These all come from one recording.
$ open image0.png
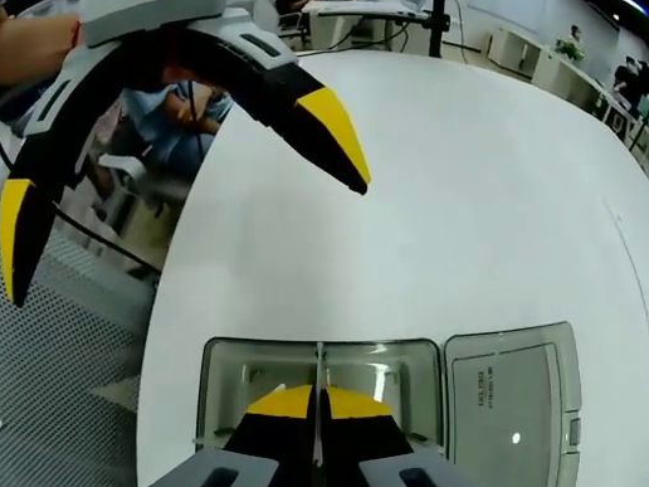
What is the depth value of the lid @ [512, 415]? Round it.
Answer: 10 centimetres
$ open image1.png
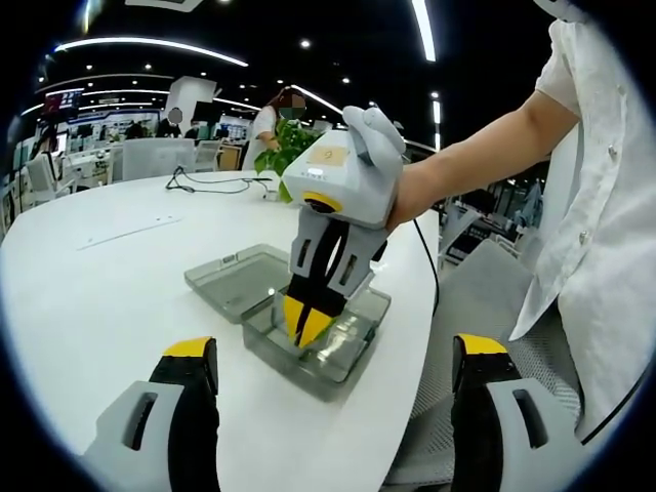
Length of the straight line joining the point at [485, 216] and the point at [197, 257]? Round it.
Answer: 352 centimetres
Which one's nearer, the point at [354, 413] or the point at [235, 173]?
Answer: The point at [354, 413]
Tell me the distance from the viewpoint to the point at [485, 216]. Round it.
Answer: 269 centimetres
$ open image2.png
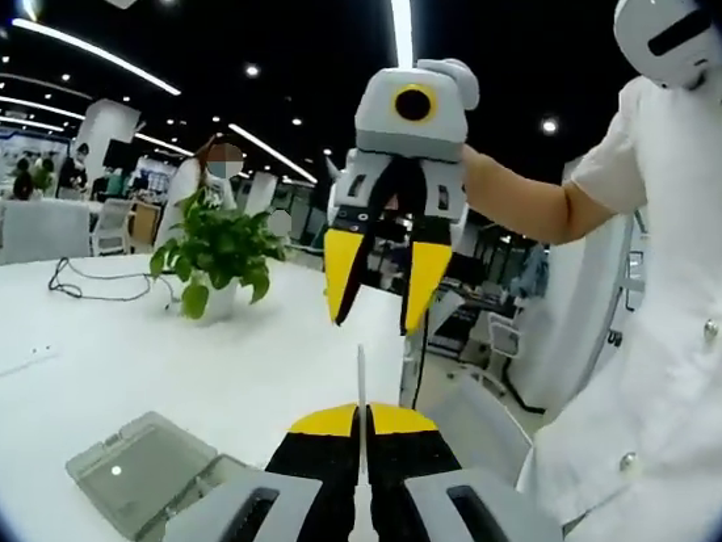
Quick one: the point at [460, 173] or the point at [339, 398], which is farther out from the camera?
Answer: The point at [339, 398]
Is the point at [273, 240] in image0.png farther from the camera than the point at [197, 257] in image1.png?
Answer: No
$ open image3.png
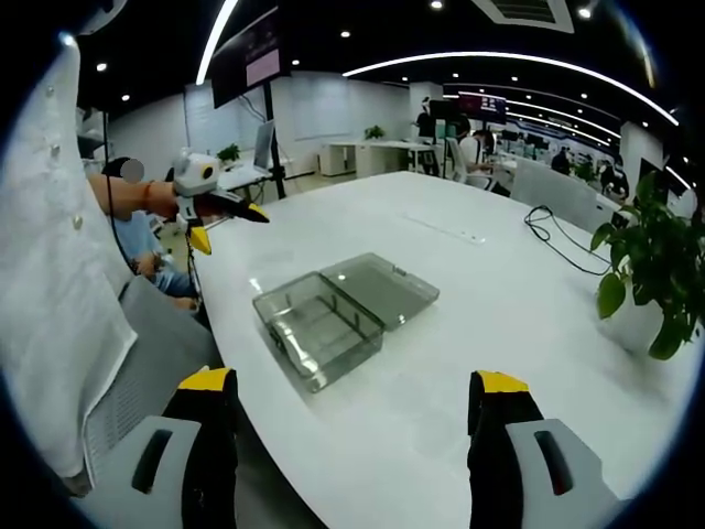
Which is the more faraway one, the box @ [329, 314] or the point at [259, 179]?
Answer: The point at [259, 179]
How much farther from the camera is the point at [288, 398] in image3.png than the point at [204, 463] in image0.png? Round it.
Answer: 19 centimetres
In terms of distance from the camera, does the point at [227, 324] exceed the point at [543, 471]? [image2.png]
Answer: Yes
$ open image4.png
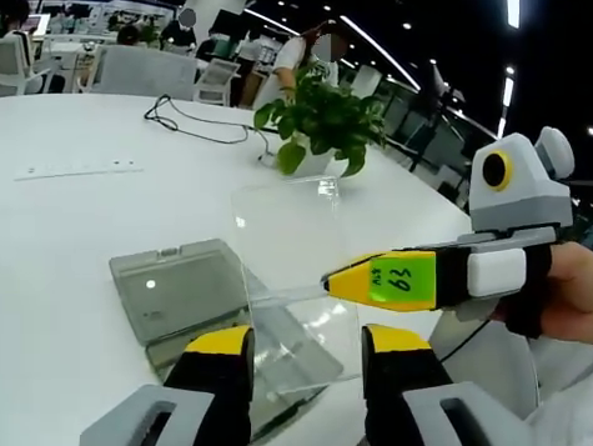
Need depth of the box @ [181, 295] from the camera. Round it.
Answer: 26 centimetres
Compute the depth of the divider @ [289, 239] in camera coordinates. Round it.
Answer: 13 centimetres
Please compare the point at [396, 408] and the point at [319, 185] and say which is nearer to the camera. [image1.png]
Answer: The point at [319, 185]
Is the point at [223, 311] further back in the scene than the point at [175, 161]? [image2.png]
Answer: No
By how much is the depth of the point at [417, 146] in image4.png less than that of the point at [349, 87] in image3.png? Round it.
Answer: 268 centimetres
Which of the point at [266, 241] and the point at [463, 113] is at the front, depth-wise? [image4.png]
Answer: The point at [266, 241]
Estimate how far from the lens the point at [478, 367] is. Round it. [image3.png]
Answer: 25 centimetres
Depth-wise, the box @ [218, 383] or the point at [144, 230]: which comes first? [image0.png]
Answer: The box @ [218, 383]
